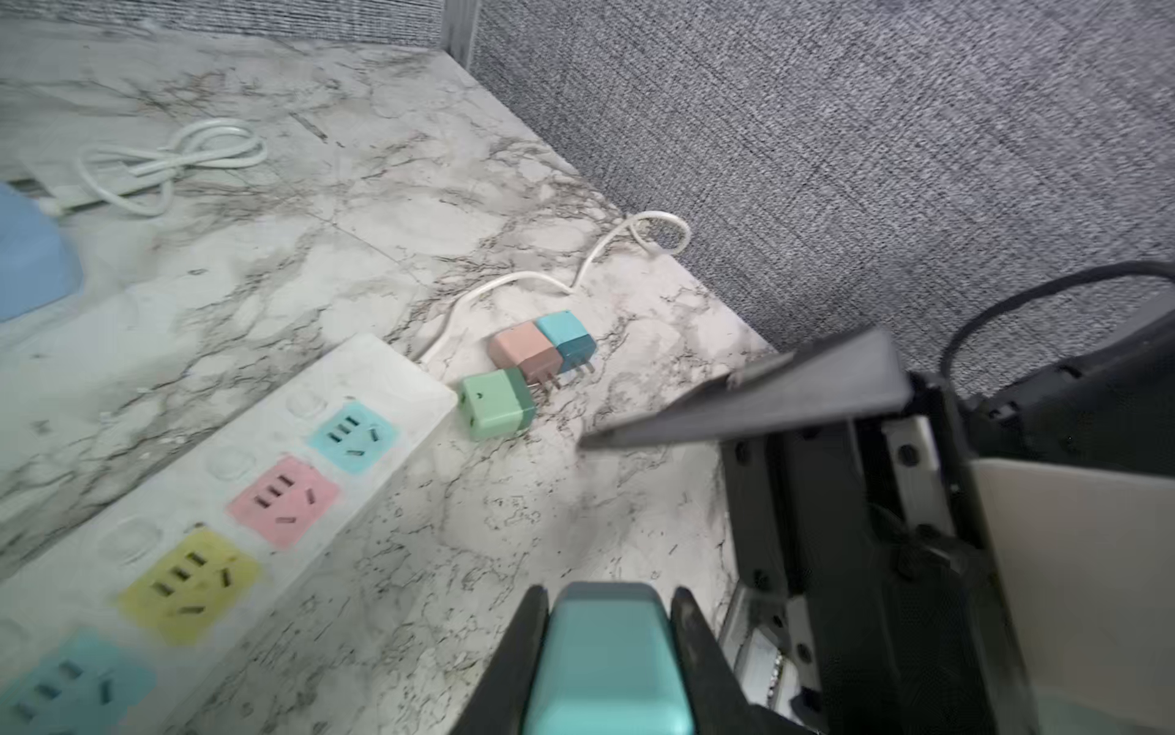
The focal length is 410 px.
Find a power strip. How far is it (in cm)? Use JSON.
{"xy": [128, 610], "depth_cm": 15.6}
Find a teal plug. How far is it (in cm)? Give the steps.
Location: (496, 402)
Edge pixels: (461, 412), (530, 396)
Span in pixels = √((530 − 461)² + (412 − 396)²) = 71 px
Physical span ≈ 4.8 cm
Depth = focal length × physical span ÷ span in pixels = 410 × 4.8 ÷ 71 = 27.7 cm
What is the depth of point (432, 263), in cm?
36.2
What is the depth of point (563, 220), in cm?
49.4
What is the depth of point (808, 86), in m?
0.465
